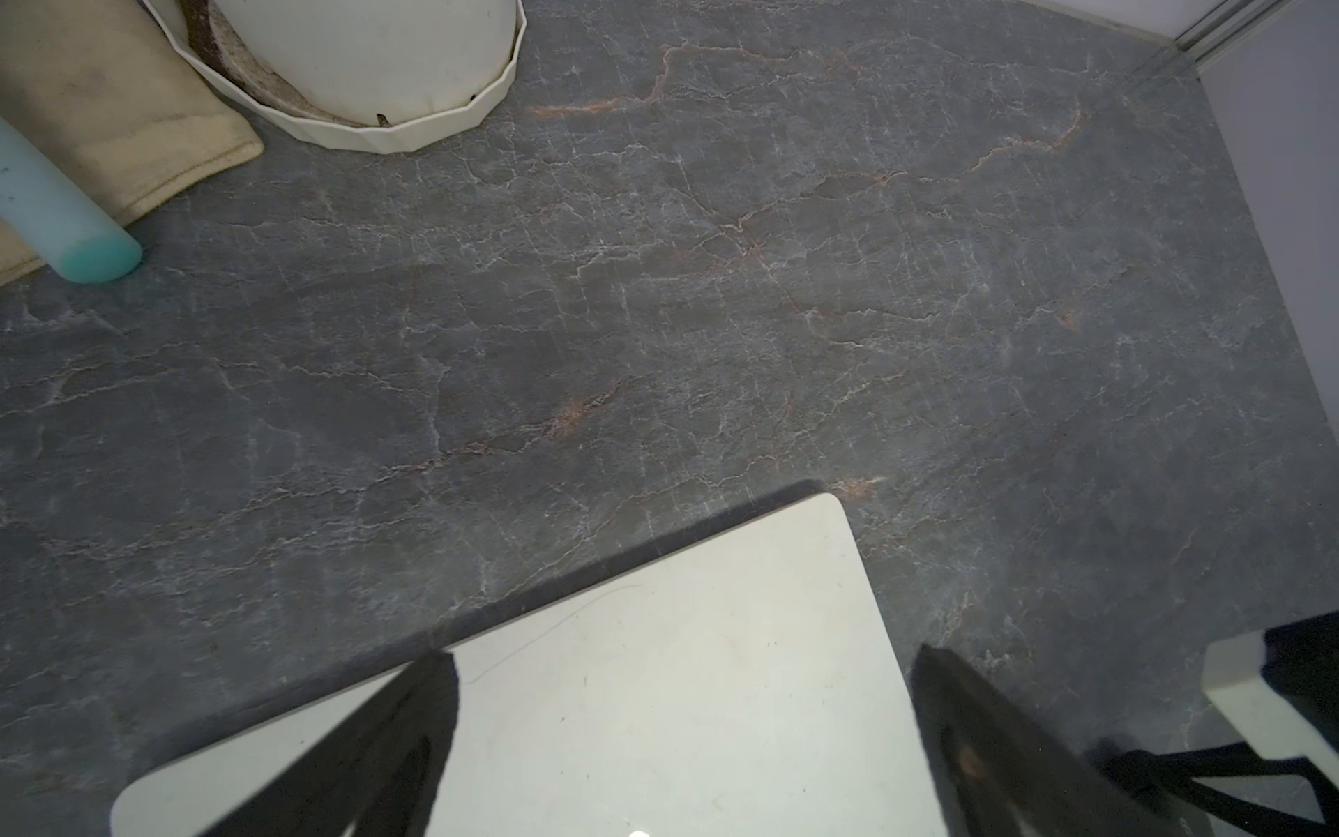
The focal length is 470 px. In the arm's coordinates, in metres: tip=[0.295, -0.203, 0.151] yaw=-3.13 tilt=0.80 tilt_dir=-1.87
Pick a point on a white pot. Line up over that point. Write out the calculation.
White pot: pixel (392, 59)
Where the gripper would land: (591, 614)
Offset right in the image ≈ -0.101 m
Offset up in the image ≈ 0.218 m
Image right, in the arm's axes = (cos(yaw), sin(yaw)) = (cos(-3.13), sin(-3.13)) = (-1.000, -0.012)
Image up, in the arm's axes = (-sin(yaw), cos(yaw)) = (0.012, -1.000)
Move = offset right × image right + offset up × image up = -0.101 × (-1.000, -0.012) + 0.218 × (0.012, -1.000) = (0.104, -0.217) m
Goal = tip + move = (0.295, -0.203) + (0.104, -0.217) = (0.399, -0.420) m
Length of the move = √(0.104² + (-0.217)²) = 0.241 m
Already lined up (within 0.02 m)? 0.241 ≥ 0.02, so no
